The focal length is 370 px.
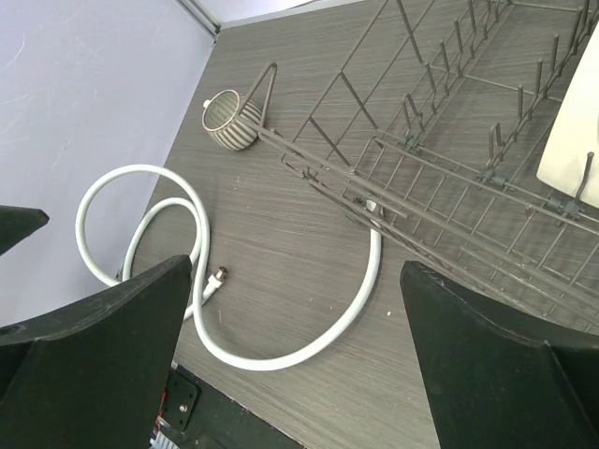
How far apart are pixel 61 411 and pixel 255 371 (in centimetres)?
48.5

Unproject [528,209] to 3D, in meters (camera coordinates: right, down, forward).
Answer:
(0.243, -0.016, 0.387)

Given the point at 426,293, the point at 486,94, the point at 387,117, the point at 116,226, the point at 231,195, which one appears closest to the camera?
the point at 426,293

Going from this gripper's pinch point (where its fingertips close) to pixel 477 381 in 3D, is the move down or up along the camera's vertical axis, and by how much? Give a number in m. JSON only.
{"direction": "down", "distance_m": 0.019}

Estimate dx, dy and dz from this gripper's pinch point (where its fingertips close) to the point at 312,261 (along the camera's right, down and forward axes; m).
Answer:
(0.019, 0.036, 0.382)

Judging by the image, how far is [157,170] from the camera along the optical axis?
640 millimetres

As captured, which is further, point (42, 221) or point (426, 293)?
point (42, 221)

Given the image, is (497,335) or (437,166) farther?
(437,166)

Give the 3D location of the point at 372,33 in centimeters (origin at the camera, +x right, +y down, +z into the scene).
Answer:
(12.1, -32.1, 61.2)

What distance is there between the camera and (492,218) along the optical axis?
419 millimetres

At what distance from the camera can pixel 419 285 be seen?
0.414ft

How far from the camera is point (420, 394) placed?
40.3 cm

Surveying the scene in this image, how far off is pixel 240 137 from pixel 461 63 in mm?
363

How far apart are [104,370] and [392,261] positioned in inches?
16.41

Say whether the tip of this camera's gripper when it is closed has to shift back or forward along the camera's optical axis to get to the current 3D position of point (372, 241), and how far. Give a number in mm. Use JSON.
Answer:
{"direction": "forward", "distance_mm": 327}

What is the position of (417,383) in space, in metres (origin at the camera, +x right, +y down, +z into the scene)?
(0.131, 0.179, 0.408)

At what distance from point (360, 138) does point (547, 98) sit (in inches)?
9.37

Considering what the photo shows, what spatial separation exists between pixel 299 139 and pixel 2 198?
54.6cm

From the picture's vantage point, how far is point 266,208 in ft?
2.00

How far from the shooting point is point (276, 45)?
2.422 feet

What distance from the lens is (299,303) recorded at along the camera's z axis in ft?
1.71

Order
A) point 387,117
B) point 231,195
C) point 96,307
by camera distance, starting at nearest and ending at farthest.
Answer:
point 96,307 → point 387,117 → point 231,195

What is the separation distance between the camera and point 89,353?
7.9 cm

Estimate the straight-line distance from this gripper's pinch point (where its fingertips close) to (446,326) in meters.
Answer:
0.07

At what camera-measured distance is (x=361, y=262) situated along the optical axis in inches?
19.30

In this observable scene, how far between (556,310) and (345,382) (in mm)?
244

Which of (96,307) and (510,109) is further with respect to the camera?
(510,109)
